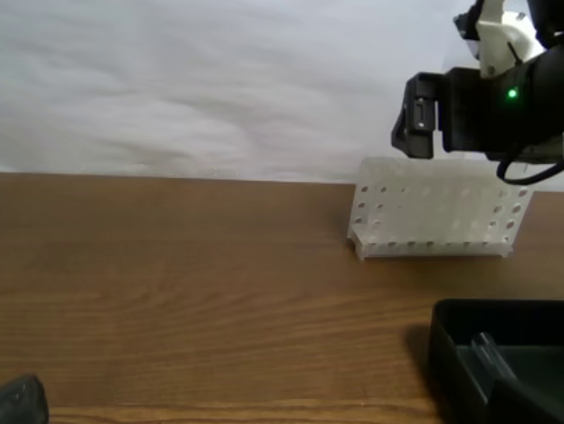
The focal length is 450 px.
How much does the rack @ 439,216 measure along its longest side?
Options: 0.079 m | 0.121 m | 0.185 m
0.185 m

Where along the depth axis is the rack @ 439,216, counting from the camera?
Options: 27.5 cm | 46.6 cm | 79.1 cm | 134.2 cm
46.6 cm

